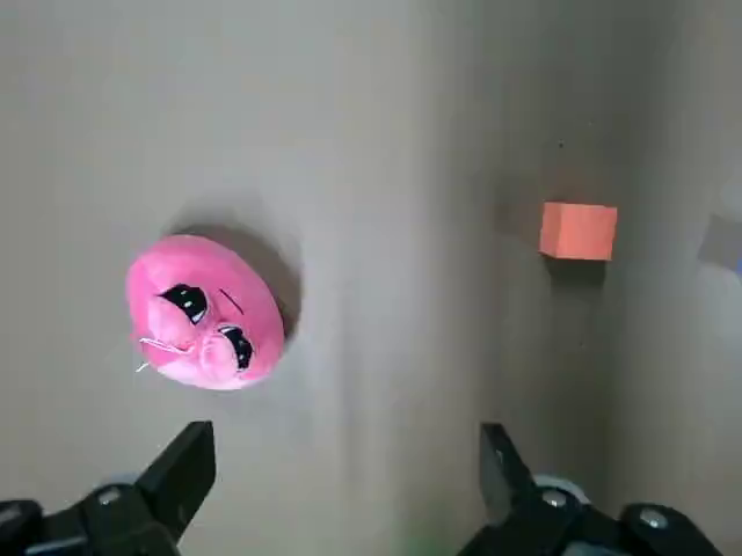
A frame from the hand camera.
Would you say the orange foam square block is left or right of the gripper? Right.
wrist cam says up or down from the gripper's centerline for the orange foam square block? Up.
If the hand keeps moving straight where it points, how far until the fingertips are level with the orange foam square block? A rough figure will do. About 368 millimetres.
